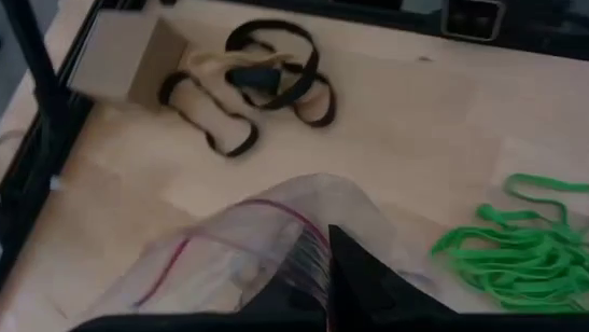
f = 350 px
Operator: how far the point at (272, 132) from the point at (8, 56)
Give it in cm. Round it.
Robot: around 226 cm
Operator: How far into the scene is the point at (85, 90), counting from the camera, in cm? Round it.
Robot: around 40 cm
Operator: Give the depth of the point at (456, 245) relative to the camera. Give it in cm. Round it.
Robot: around 26 cm
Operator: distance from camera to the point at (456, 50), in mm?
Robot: around 309 mm
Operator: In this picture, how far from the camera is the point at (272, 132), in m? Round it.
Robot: around 0.36 m
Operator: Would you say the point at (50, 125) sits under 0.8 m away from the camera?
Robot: yes
